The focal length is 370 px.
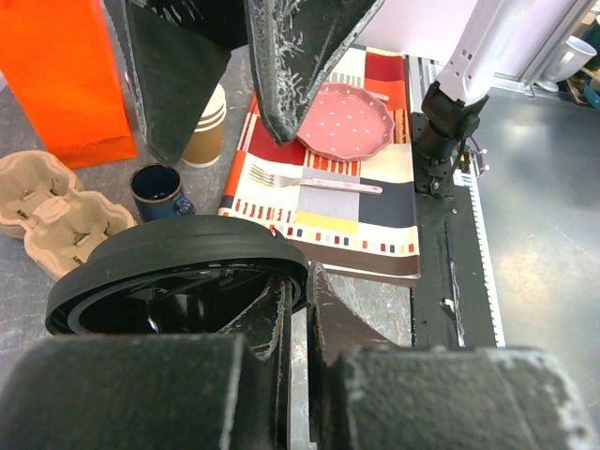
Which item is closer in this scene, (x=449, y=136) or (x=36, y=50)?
(x=36, y=50)

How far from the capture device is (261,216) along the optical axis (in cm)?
55.0

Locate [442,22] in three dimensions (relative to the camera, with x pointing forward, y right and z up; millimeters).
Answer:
(774, 293, 434)

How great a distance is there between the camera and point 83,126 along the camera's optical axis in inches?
19.54

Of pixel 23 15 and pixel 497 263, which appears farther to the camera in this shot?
pixel 497 263

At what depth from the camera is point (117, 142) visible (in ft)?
1.776

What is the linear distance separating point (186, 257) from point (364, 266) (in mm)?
451

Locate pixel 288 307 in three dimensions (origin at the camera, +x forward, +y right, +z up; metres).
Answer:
(0.099, -0.005, -0.022)

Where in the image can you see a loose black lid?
(178, 281)

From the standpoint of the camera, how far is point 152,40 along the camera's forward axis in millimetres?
134

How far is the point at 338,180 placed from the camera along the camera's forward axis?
23.96 inches

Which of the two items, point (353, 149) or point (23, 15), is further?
point (353, 149)

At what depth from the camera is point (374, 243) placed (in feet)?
1.813

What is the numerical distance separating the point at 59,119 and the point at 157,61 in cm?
43.8

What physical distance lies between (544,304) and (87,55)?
69.1cm

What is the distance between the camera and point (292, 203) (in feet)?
1.867

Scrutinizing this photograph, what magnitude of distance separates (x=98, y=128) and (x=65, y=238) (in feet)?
0.540

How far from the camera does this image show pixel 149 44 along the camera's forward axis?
0.133 meters
